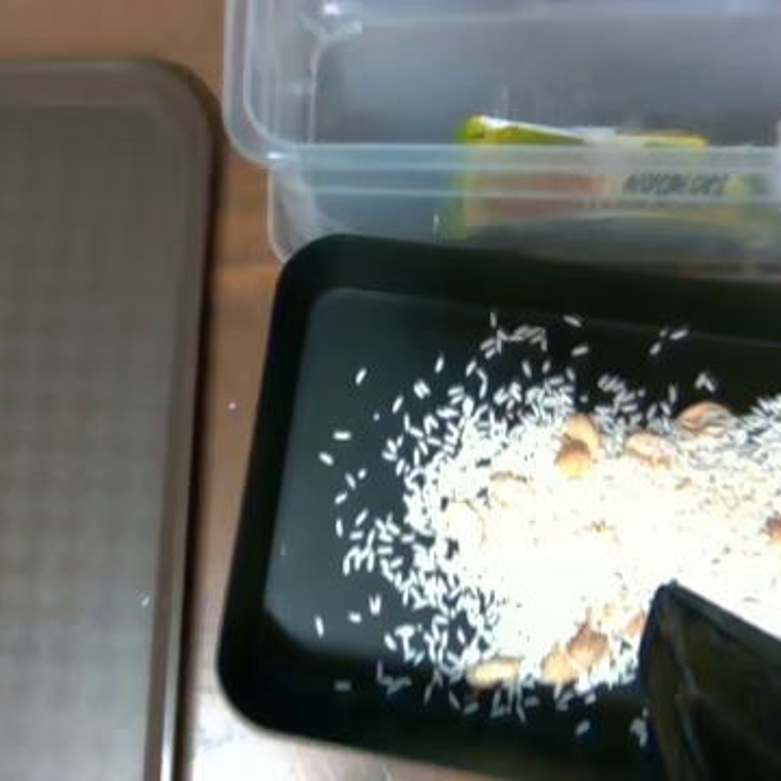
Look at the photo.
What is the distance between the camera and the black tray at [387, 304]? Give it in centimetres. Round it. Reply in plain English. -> The camera is 31 cm from the black tray at [387, 304].
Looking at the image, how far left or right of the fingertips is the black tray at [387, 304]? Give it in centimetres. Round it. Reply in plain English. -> Maybe 4 cm right.
